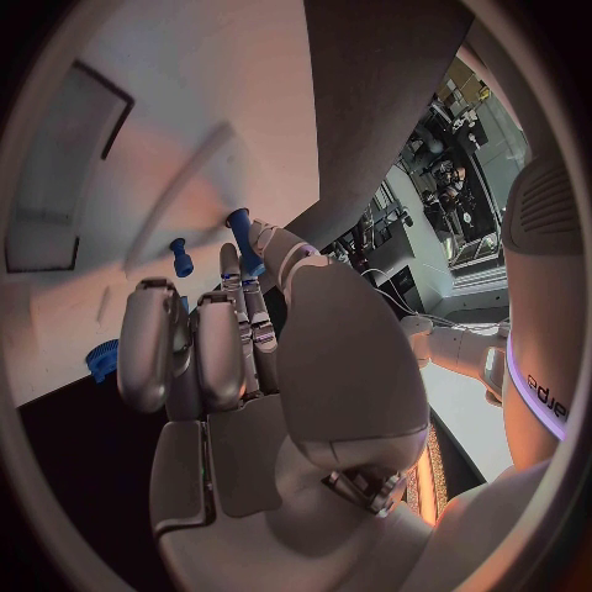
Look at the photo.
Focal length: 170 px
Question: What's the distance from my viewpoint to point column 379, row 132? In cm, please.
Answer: About 14.8 centimeters

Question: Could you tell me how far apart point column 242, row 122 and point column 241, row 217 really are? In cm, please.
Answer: About 6.1 centimeters

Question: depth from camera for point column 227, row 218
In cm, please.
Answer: About 12.6 centimeters

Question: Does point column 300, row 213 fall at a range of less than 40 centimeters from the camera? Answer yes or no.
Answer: Yes

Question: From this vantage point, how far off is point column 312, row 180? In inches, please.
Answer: About 6.7 inches

